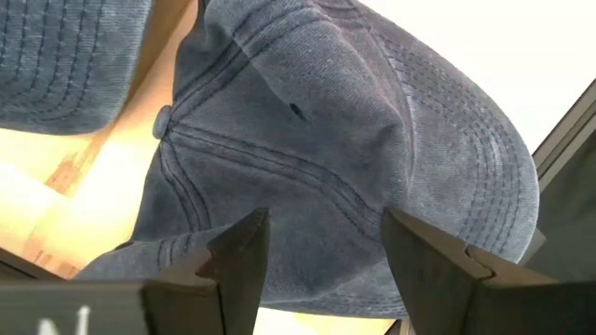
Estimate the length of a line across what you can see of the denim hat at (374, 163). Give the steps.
True span ≈ 18.1 cm
Opposite edges: (153, 130), (537, 188)
Span in the image = √((537 − 153)² + (188 − 130)²) = 388 px
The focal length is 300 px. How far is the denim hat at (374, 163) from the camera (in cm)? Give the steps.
Depth = focal length × true span / span in the image = 300 × 18.1 / 388 = 14.0 cm
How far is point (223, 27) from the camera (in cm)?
12.8
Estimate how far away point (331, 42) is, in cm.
12.3
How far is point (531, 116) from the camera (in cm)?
20.1
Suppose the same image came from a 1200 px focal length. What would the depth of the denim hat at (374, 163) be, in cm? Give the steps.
Depth = focal length × true span / span in the image = 1200 × 18.1 / 388 = 56.0 cm
